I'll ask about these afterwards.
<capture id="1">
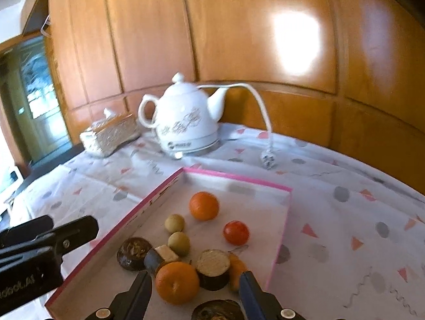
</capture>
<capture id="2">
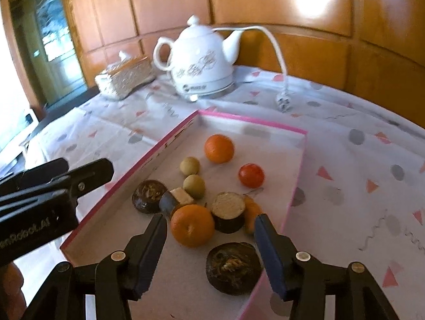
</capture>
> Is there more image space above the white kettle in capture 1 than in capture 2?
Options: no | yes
yes
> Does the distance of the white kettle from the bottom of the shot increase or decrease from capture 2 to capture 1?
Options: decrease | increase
decrease
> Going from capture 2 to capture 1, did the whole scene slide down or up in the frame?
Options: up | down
down
